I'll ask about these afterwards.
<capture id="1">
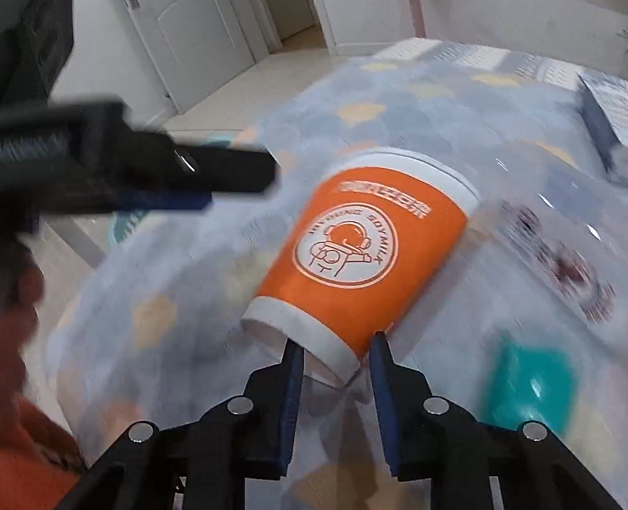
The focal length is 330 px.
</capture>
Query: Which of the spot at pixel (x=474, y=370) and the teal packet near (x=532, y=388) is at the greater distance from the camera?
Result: The spot at pixel (x=474, y=370).
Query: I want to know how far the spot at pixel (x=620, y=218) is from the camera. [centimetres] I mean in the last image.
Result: About 15.0 centimeters.
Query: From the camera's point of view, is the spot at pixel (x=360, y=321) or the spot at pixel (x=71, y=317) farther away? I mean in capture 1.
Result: The spot at pixel (x=71, y=317).
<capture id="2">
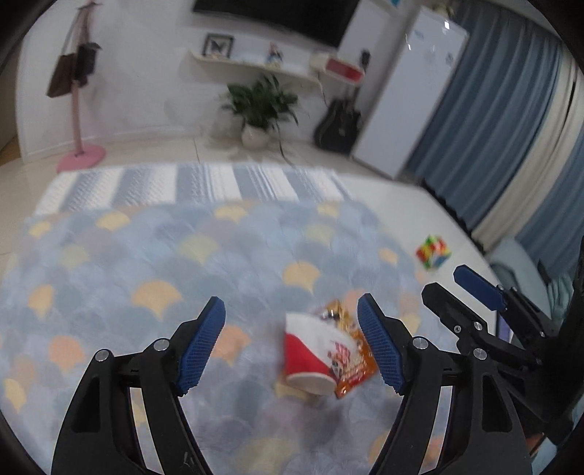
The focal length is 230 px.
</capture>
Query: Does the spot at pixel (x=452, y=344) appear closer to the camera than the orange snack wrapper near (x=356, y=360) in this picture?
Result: No.
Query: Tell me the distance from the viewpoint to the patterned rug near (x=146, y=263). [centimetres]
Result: About 23.1 centimeters.
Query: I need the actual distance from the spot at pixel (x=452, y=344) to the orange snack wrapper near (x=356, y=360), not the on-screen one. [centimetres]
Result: About 22.8 centimeters.
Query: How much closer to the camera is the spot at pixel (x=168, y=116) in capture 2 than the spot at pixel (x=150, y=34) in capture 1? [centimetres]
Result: 33.3 centimeters.
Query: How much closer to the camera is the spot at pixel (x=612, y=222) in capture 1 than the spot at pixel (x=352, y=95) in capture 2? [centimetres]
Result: 140.6 centimeters.
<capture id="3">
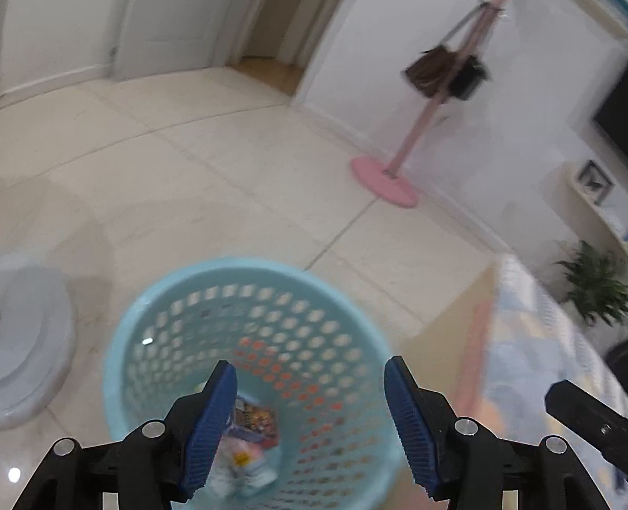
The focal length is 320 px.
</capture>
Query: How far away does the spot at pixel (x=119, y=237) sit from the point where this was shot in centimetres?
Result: About 66.9 centimeters.
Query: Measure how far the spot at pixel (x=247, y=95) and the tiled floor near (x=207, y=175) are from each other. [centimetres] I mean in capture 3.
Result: About 94.6 centimeters.
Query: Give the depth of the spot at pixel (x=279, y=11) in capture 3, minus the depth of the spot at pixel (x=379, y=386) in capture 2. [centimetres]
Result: 207.6 centimeters.
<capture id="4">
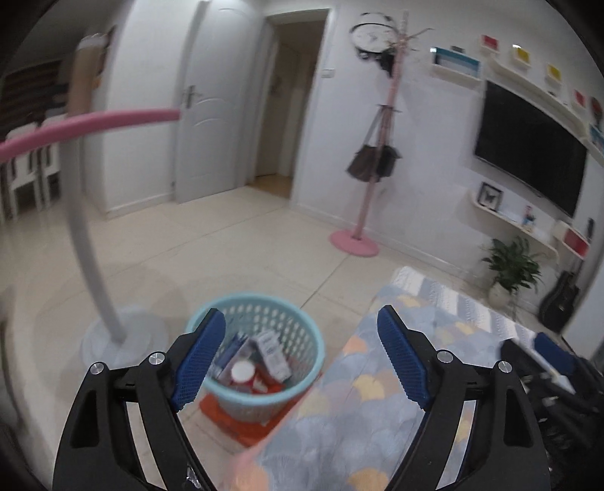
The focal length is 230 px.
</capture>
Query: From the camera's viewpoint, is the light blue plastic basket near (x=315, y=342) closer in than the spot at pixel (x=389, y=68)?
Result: Yes.
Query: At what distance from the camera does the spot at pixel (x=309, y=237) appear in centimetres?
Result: About 162.7 centimeters.
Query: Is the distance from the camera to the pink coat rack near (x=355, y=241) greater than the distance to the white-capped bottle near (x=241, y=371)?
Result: Yes.
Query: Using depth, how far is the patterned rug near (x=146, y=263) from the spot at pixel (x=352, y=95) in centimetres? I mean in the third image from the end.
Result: About 195.9 centimeters.
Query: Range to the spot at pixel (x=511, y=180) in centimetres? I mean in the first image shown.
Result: About 20.0 centimeters.
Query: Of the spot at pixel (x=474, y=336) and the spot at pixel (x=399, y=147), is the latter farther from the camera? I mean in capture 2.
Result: Yes.
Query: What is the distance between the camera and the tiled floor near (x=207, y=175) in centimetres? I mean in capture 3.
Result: About 97.1 centimeters.
